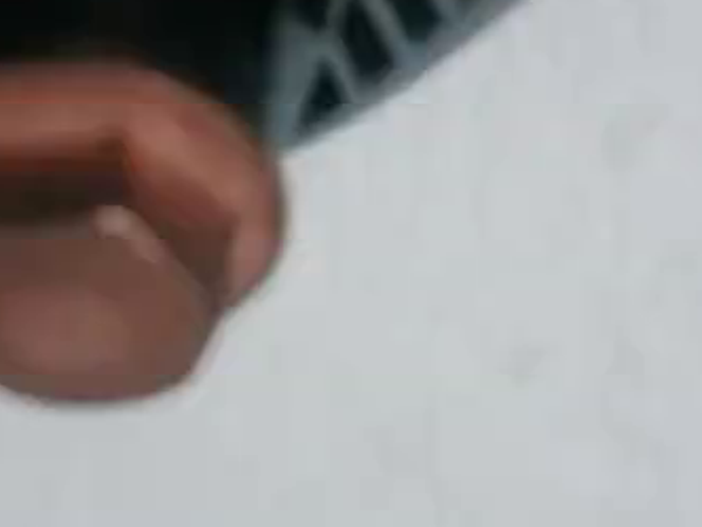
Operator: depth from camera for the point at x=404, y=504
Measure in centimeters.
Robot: Roughly 26.5 cm.
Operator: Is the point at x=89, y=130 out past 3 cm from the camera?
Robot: Yep
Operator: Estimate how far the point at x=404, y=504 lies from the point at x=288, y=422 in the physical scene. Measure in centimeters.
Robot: I get 4.1 cm.
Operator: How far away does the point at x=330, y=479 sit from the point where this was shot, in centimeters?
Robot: Around 26.9 cm.
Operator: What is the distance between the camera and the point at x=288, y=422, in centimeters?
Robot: Close to 27.6 cm.
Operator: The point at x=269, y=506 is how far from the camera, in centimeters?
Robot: Depth: 26.6 cm.
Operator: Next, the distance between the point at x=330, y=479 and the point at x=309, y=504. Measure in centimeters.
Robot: Around 0.9 cm.
